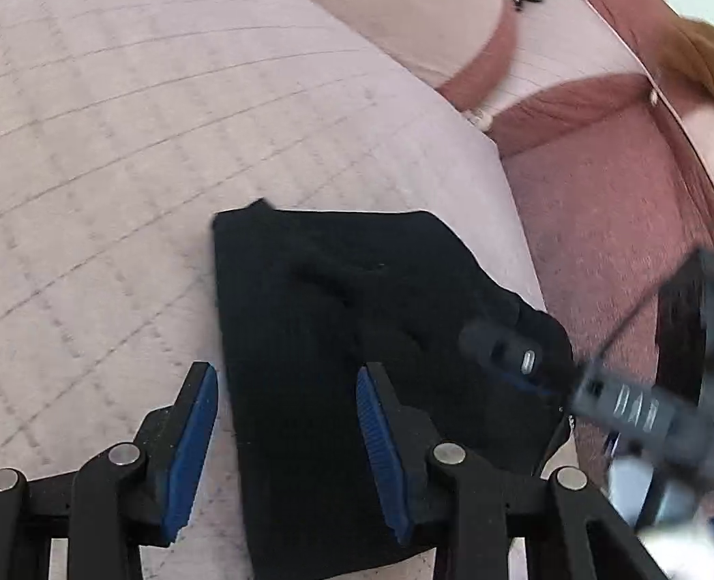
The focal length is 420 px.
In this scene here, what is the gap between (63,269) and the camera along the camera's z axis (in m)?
0.14

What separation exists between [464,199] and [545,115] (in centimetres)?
33.0

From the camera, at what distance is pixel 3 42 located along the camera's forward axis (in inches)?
5.15

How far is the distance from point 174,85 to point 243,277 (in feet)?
0.43

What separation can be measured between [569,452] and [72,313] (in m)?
0.60

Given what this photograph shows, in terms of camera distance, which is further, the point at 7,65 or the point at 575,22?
the point at 575,22

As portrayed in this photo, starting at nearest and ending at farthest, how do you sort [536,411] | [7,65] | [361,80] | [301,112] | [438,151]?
[7,65]
[536,411]
[301,112]
[361,80]
[438,151]

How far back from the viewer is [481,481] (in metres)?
0.07

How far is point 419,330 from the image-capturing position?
247 mm

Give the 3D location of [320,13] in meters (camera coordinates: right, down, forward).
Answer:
(-0.032, -0.324, 0.415)

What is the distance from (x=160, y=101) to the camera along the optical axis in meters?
0.20

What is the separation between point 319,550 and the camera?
0.548ft

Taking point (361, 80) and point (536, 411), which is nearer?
point (536, 411)

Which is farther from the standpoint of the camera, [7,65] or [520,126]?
[520,126]

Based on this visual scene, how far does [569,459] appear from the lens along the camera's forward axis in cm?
49.9

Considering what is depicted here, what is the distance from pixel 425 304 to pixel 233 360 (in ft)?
0.41

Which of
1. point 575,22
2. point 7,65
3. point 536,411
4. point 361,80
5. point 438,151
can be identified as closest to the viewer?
point 7,65

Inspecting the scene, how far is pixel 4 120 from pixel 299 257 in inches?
6.61

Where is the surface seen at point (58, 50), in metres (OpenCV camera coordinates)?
(-0.160, -0.133, 0.158)

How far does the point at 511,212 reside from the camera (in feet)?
2.12

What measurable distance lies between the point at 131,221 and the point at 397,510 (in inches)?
6.62

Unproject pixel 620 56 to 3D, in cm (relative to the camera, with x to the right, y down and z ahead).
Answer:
(50.8, -40.5, 56.6)

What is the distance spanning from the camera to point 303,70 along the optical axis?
32.8 cm
